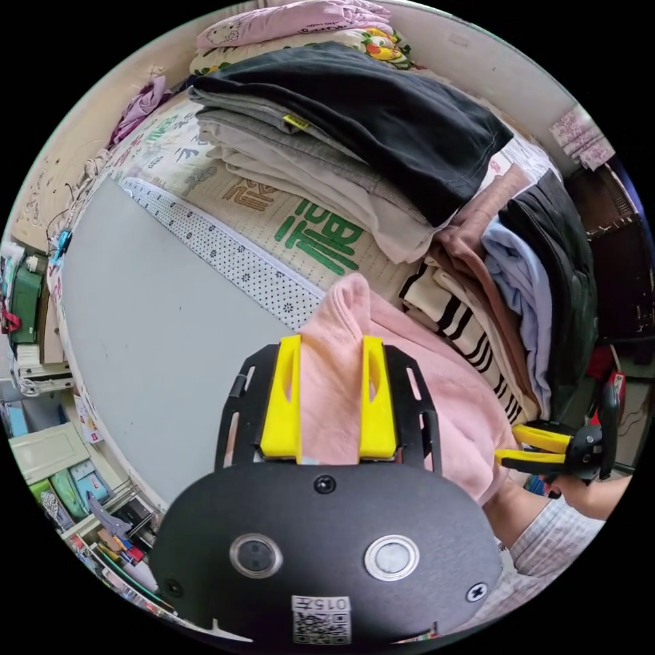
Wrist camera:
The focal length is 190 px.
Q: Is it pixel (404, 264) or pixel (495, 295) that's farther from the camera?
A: Pixel (404, 264) lies farther out.
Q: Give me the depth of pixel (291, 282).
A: The depth is 7.1 inches.
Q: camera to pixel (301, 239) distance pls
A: Approximately 7.4 inches.
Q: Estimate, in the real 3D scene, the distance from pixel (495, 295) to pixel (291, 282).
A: 7.7 inches or so.
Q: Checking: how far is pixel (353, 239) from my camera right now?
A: About 7.4 inches.
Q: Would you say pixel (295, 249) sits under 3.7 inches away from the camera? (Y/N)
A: N.
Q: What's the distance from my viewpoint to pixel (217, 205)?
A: Roughly 7.4 inches from the viewpoint.
